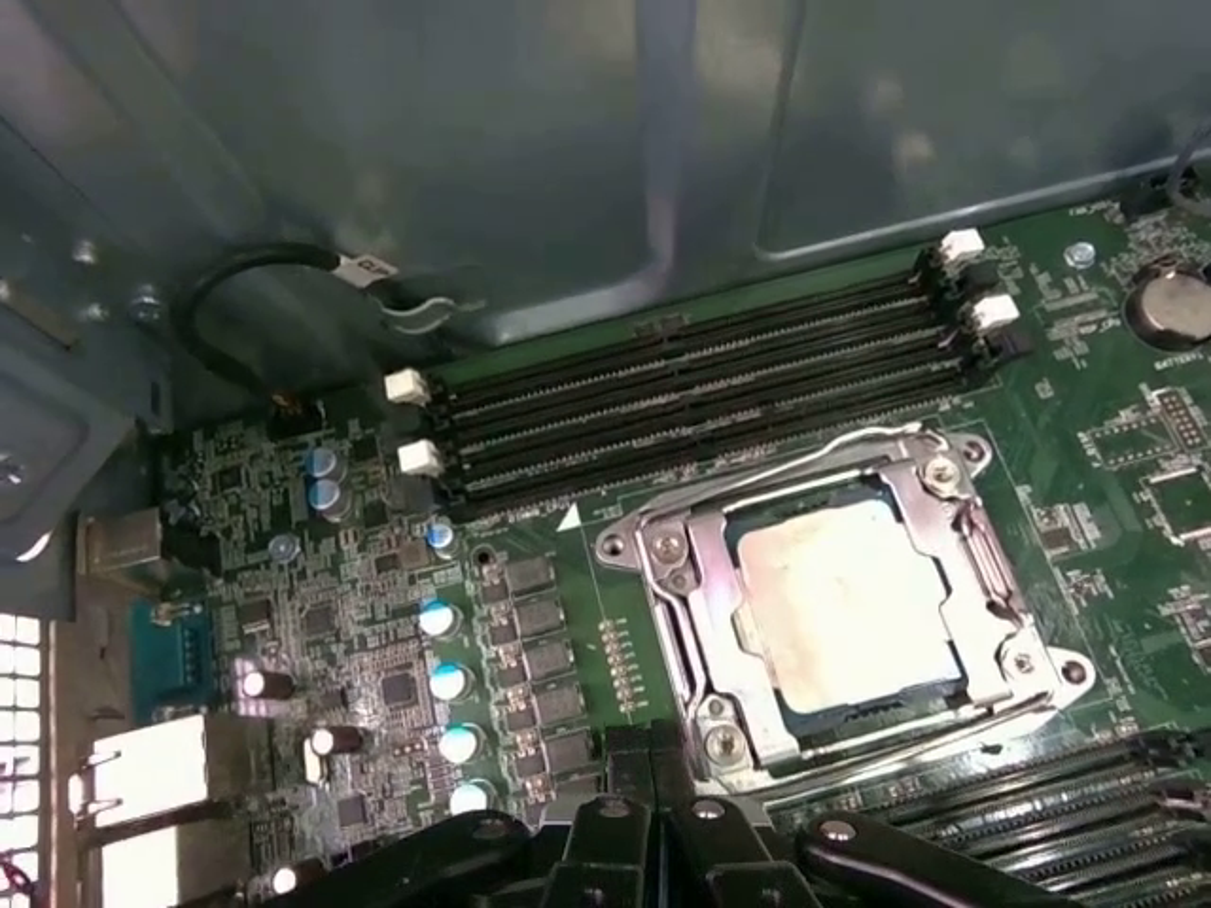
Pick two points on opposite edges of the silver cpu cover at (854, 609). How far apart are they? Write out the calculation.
Actual size ≈ 8.2 cm
Opposite edges: (670, 669), (1007, 560)
Size in the image = √((1007 - 670)² + (669 - 560)²) = 354 px
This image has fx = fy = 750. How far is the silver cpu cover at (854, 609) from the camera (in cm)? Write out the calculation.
Distance = focal length × actual size / size in the image = 750 × 8.2 / 354 = 17.4 cm
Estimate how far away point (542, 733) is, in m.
0.170
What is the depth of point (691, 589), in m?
0.179
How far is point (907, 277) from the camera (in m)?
0.202
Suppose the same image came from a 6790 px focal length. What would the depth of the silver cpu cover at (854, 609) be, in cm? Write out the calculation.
Distance = focal length × actual size / size in the image = 6790 × 8.2 / 354 = 157.3 cm
